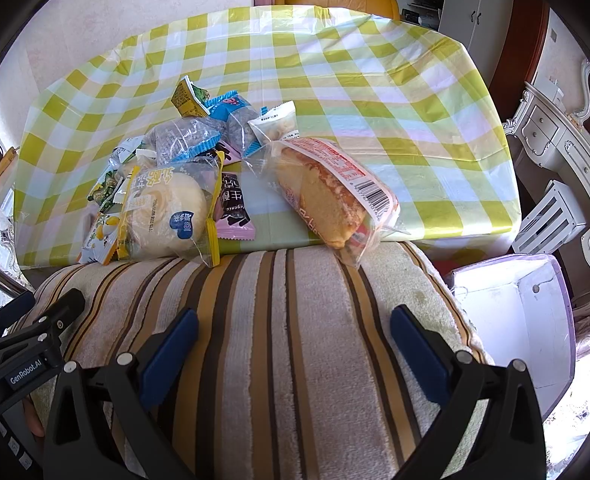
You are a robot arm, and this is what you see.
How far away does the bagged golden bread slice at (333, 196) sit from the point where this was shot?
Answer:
14.8 cm.
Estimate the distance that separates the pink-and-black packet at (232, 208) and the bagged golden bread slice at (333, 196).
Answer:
7.9 cm.
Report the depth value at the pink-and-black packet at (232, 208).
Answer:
17.5 cm.
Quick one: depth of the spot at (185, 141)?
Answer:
19.1 cm.
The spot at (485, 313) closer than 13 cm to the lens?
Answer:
No.
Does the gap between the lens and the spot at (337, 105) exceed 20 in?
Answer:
No.
